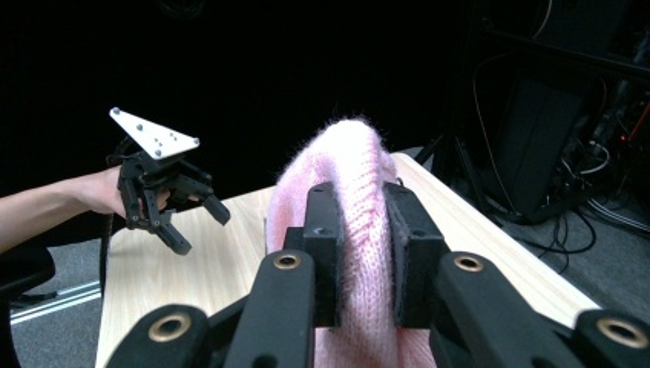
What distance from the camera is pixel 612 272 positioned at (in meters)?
1.321

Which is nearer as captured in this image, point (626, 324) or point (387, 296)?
point (626, 324)

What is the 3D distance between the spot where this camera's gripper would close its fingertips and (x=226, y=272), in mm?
437

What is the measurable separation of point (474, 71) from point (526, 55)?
215 millimetres

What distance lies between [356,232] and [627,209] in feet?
6.724

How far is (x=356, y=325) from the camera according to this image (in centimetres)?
8.2

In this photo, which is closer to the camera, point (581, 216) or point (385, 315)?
point (385, 315)

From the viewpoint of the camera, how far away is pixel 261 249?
1.755ft

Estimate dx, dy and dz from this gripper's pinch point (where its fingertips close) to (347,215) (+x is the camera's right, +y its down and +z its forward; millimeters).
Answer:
(-3, 2, -24)

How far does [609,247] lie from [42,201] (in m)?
1.890

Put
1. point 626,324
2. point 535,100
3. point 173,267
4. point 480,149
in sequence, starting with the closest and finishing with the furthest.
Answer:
point 626,324 < point 173,267 < point 535,100 < point 480,149

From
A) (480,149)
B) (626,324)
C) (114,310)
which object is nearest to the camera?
(626,324)

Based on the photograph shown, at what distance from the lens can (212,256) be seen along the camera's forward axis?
526mm

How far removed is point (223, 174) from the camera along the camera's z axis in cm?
132.3

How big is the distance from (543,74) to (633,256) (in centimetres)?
87.3

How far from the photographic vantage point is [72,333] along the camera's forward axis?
1143 millimetres

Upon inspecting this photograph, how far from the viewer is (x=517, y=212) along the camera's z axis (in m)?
1.522

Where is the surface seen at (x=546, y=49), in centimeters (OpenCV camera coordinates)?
(73.9, -44.6, 110.0)

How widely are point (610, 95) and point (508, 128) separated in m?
0.405

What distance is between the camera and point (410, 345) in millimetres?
85

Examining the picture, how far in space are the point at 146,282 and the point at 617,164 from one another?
192.3 cm

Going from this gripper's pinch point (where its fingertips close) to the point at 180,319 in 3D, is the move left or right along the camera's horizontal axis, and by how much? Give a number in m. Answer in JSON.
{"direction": "left", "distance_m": 0.033}

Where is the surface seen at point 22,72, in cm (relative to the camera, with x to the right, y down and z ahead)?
(-82.8, -30.4, 90.9)

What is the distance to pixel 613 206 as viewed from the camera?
1585 millimetres

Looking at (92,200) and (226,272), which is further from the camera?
(226,272)

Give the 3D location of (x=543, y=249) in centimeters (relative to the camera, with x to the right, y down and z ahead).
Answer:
(94.7, 28.3, 143.1)

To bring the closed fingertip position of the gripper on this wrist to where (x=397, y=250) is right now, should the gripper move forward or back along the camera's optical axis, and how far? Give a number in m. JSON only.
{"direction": "back", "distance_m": 0.030}
